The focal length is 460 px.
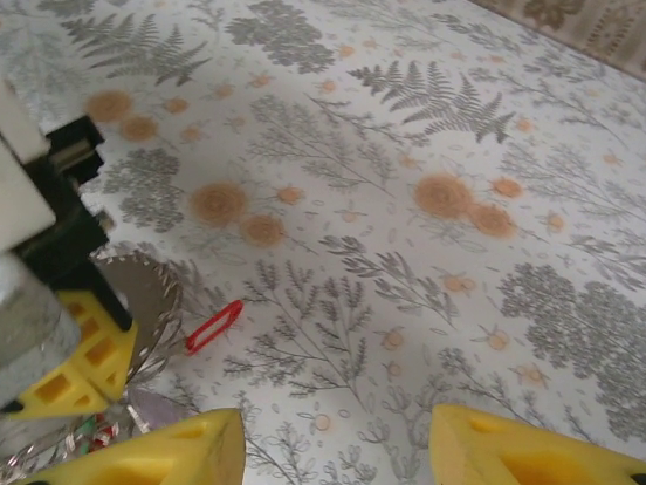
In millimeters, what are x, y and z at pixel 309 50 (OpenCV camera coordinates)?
(-13, -188, 453)

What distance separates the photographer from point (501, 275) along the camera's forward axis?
32.1 cm

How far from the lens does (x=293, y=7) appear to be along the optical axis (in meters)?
0.494

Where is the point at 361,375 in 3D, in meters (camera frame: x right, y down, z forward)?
(0.023, 0.081, 0.277)

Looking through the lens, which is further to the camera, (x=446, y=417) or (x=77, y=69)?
(x=77, y=69)

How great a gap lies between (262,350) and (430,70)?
31.9cm

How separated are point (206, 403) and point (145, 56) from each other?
1.092 ft

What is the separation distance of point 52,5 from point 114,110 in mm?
182

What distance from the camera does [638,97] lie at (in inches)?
17.40

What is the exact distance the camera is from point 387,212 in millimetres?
347

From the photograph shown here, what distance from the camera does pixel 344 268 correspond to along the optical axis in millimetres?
318

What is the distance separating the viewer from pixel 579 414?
0.269 meters

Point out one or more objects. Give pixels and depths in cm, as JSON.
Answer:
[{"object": "red loop tag", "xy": [213, 326], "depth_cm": 28.9}]

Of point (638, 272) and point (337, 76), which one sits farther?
point (337, 76)

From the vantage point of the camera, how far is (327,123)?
1.303 ft

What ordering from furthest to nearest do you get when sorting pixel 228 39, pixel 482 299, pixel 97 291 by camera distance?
pixel 228 39
pixel 482 299
pixel 97 291

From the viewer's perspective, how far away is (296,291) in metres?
0.306

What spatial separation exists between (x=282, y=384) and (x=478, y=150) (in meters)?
0.255
